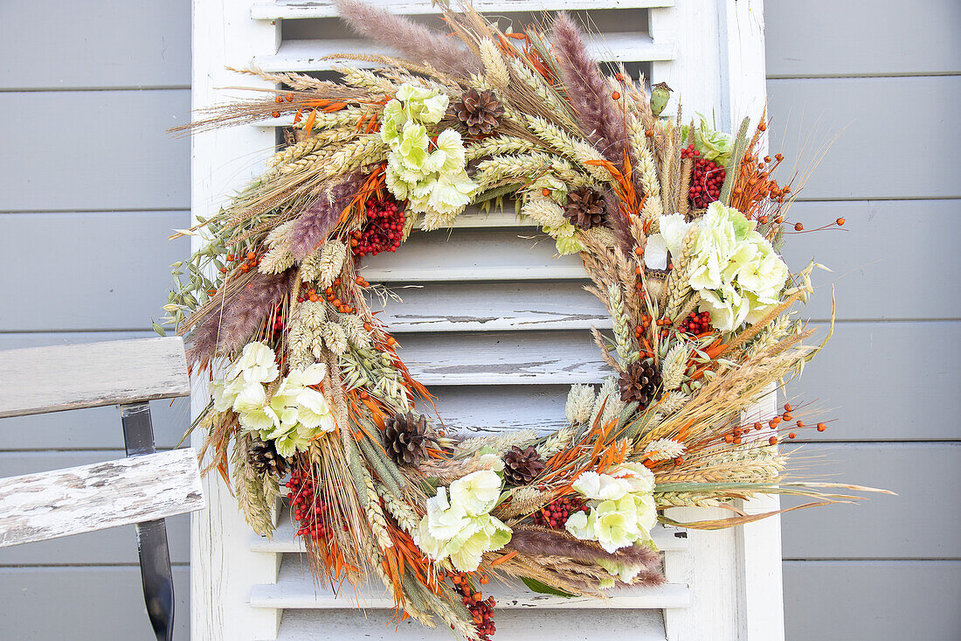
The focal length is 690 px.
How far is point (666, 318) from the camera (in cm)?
56.4
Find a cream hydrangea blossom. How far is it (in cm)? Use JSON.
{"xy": [722, 265], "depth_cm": 53.2}
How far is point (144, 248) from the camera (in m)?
0.722
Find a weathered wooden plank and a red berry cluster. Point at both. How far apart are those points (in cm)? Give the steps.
Weathered wooden plank: pixel (503, 596), depth ≈ 59.5 cm
Red berry cluster: pixel (308, 505), depth ≈ 55.0 cm
Gap in the image plane ≈ 18.2 cm
Depth gap = 59.5 - 55.0 = 4.5 cm
Distance = √(gap in the image plane² + depth gap²) = √(18.2² + 4.5²) = 18.7 cm
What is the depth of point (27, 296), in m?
0.720
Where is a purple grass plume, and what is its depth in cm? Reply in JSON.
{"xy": [589, 91], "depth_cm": 56.2}
